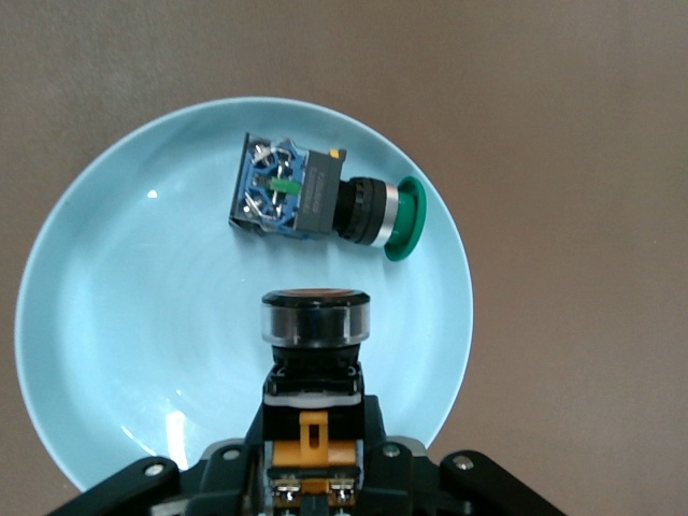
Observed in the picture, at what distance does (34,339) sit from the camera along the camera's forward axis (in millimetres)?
145

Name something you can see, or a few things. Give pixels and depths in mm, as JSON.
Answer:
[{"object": "orange switch", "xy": [315, 371], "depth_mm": 124}, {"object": "green switch", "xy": [323, 202], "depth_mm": 164}]

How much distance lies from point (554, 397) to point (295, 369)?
185 mm

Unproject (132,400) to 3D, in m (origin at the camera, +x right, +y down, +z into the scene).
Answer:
(-0.086, 0.055, 0.166)

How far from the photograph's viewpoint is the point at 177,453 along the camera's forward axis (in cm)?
17.1

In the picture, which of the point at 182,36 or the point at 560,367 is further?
the point at 560,367

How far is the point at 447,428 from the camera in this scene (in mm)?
217

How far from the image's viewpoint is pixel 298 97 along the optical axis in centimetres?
19.0

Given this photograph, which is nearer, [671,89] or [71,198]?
[71,198]

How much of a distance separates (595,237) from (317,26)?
19.7 cm

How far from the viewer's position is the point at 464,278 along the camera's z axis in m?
0.198

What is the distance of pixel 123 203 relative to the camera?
0.529 feet

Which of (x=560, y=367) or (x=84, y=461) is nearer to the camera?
(x=84, y=461)

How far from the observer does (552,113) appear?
0.238 m

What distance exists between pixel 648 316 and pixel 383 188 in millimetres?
212

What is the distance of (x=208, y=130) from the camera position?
0.167 metres

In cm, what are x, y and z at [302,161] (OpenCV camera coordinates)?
(-1.8, -4.0, 16.4)

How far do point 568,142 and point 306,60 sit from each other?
0.158 metres
